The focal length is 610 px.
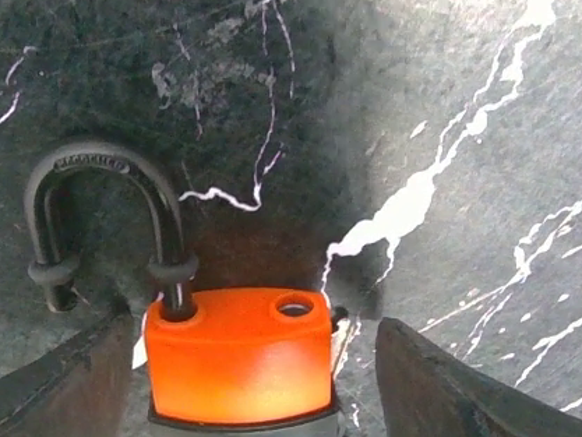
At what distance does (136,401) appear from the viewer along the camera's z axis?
6.38 inches

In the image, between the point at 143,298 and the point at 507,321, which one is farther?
the point at 507,321

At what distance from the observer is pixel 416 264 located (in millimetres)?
146

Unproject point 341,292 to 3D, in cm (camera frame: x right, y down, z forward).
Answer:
(1.2, 1.8, 14.8)

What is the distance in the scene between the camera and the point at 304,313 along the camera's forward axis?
0.450ft

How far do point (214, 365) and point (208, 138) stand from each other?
48 millimetres

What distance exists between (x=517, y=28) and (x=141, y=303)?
0.325ft

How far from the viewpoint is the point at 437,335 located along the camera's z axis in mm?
161

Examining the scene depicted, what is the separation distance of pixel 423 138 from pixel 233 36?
4.4 cm

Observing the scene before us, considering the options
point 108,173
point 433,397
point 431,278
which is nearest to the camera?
point 433,397

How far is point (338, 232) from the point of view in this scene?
0.138 metres

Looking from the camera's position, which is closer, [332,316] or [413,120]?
[413,120]

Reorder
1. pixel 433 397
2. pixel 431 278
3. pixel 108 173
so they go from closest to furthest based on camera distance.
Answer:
pixel 433 397 < pixel 108 173 < pixel 431 278

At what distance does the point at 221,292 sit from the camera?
5.53 inches

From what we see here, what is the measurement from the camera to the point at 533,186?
5.41 inches

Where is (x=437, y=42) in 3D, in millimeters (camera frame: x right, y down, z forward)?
(27, -33, 116)

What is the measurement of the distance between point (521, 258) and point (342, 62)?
0.070 meters

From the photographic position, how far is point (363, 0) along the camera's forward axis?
0.360ft

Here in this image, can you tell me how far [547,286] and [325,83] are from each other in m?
0.083

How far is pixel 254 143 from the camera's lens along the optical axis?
0.123 meters

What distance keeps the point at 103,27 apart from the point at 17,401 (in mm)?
64

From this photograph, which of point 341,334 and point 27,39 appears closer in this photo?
point 27,39

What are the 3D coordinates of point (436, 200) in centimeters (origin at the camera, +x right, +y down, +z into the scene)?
(3.2, -0.4, 13.6)
